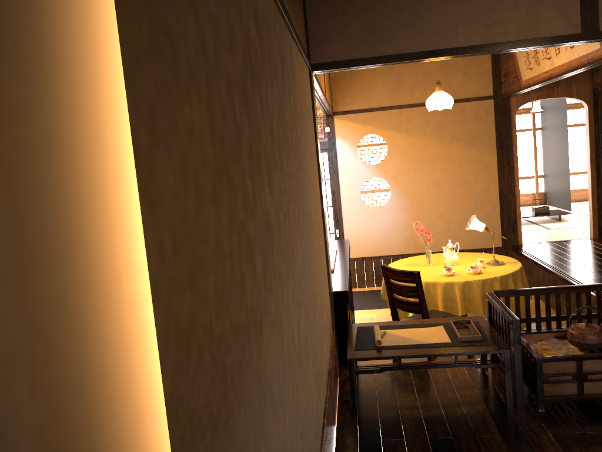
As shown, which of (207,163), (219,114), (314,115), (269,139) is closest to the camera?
(207,163)

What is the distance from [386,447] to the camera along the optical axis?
2582mm

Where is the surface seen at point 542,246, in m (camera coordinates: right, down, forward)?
(3.21, 0.47, 6.94)

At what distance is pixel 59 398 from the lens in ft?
1.56

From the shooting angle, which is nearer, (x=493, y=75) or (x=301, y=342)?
(x=301, y=342)

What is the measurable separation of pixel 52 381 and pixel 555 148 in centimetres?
1121

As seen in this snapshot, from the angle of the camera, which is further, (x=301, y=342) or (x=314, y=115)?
(x=314, y=115)

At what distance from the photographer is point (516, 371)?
2.81 metres

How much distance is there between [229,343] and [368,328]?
262 centimetres

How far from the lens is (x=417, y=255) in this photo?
23.9ft

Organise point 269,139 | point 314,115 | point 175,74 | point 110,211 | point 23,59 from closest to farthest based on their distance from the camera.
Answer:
point 23,59
point 110,211
point 175,74
point 269,139
point 314,115

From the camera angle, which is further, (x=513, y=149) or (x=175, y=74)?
(x=513, y=149)

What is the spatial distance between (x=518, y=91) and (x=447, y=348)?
4.40 meters

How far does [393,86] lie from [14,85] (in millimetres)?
6966

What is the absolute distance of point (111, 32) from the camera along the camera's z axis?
659 mm

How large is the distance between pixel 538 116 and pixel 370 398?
14.0m

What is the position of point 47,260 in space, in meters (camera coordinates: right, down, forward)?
(-0.23, 0.05, 0.47)

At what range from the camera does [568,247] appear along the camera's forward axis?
6716mm

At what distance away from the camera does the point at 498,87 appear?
22.7ft

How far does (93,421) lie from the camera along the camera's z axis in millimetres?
532

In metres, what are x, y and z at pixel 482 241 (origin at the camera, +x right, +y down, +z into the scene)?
(2.50, 0.41, 7.18)

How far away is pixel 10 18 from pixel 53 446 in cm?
38

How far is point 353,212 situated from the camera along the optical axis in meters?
7.30
